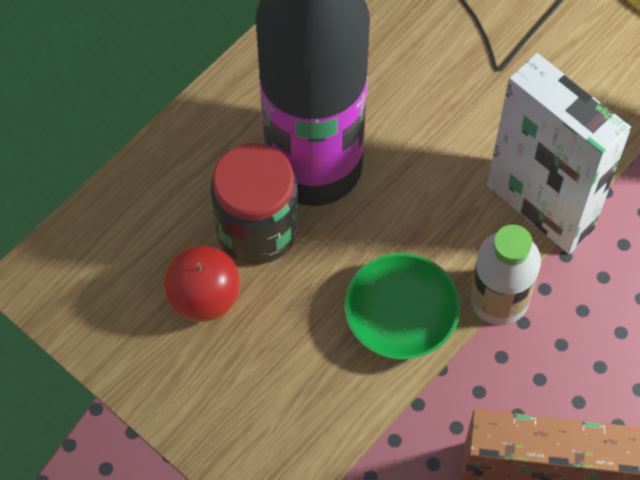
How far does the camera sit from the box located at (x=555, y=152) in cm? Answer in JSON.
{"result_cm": 128}
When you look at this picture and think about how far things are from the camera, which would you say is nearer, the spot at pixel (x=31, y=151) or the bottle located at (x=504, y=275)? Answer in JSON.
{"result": "bottle located at (x=504, y=275)"}
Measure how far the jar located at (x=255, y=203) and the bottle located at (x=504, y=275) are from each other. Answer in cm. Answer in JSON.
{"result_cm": 21}
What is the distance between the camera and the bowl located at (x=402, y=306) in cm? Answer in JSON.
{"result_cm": 136}
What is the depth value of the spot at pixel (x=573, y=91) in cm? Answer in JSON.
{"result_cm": 124}
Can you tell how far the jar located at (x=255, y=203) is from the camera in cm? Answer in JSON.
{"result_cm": 130}
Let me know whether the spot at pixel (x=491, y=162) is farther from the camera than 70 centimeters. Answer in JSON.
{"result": true}
